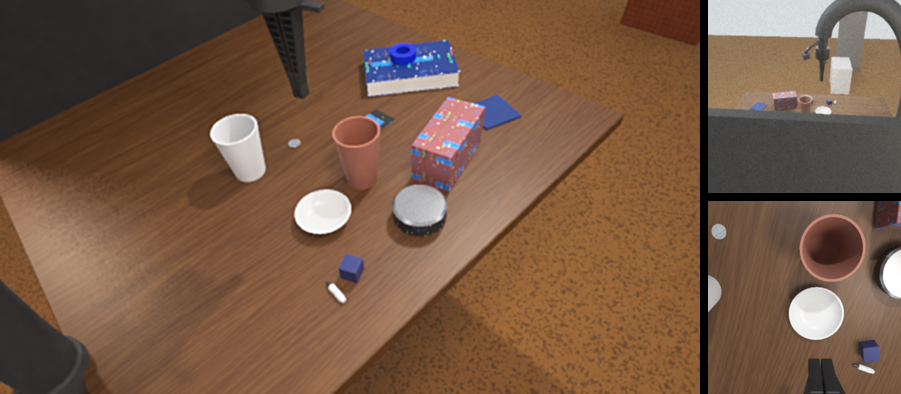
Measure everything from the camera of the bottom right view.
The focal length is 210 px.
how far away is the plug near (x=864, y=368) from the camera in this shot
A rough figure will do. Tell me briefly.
Looks like 15 inches.
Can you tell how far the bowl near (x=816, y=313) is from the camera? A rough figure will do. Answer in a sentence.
The bowl near (x=816, y=313) sits about 15 inches away.
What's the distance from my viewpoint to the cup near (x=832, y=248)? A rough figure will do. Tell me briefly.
Maybe 14 inches.
